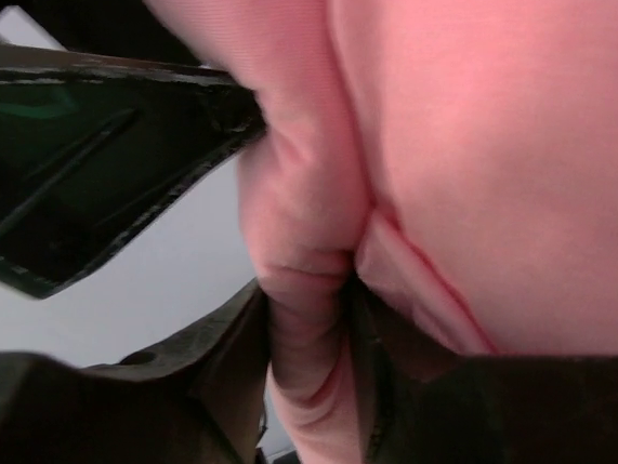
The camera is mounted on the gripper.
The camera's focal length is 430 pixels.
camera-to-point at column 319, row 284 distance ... 11.4 centimeters
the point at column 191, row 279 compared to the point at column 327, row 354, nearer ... The point at column 327, row 354
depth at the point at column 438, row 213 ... 8.1 centimeters
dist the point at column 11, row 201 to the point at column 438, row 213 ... 10.1 centimeters
